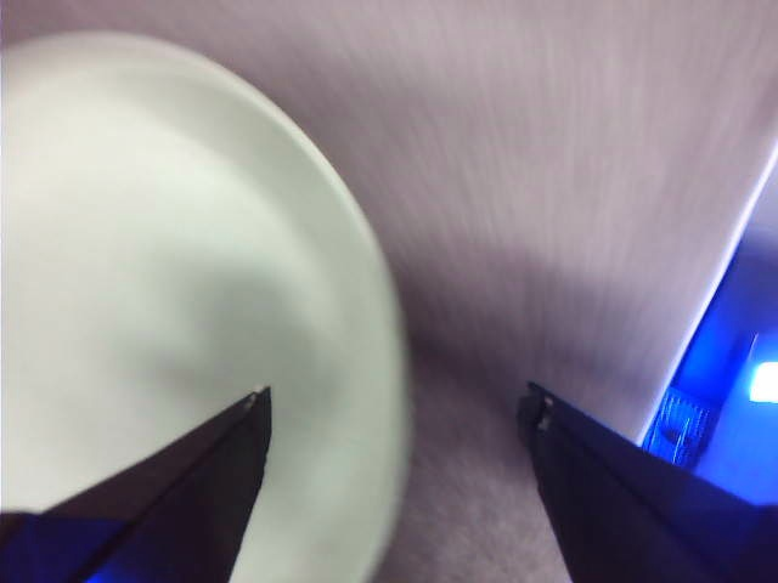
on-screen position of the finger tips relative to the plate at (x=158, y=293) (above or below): below
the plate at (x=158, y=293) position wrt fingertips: 3 inches left, 0 inches up, 3 inches forward
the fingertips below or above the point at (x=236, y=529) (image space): above
